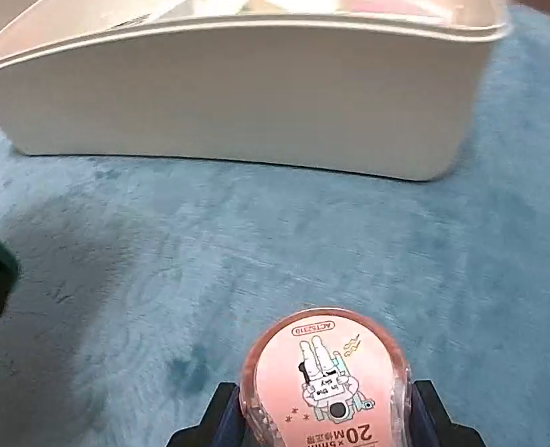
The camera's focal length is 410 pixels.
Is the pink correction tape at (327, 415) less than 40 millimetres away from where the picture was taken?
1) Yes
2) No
2)

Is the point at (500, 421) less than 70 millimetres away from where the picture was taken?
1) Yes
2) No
2)

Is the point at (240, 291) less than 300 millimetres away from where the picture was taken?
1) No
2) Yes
2)

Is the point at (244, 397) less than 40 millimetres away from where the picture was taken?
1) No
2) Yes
1)

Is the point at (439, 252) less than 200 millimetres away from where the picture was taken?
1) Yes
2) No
1)

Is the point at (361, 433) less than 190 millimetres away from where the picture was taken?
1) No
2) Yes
2)

